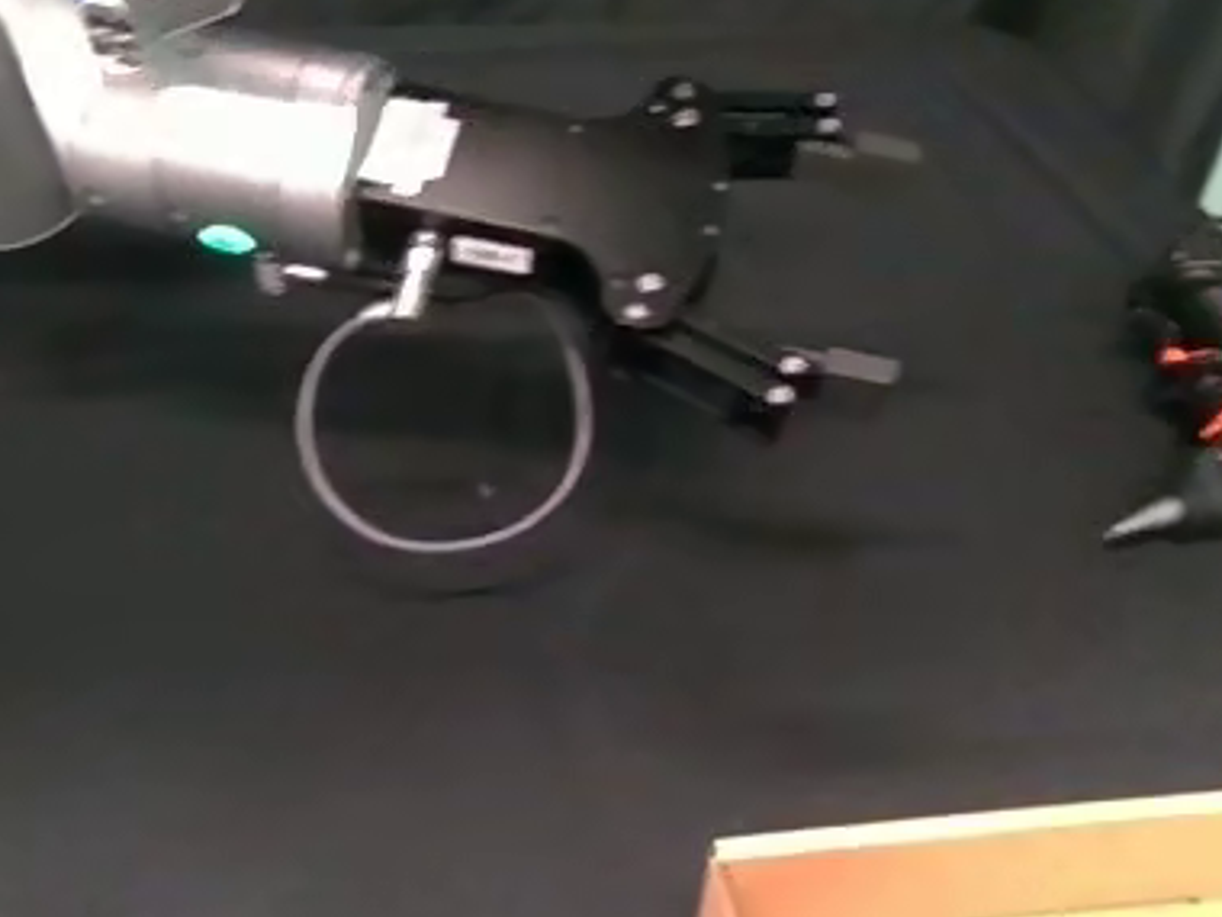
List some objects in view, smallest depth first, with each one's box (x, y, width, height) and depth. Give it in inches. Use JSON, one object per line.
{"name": "shiny metal part", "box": [58, 32, 334, 238], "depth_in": 12.7}
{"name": "shiny metal part", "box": [389, 232, 55, 90], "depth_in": 13.0}

